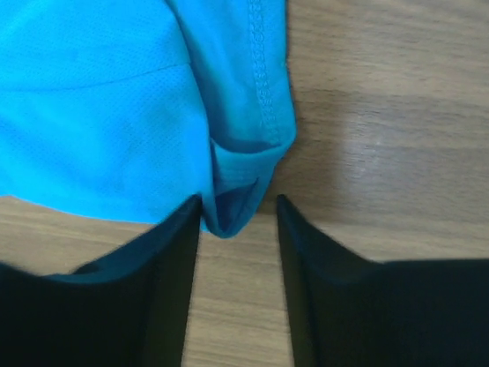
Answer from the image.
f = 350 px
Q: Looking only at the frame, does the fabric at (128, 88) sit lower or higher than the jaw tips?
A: Higher
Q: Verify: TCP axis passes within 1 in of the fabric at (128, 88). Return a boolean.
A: False
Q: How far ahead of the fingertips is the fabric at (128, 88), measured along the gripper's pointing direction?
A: 0.9 in
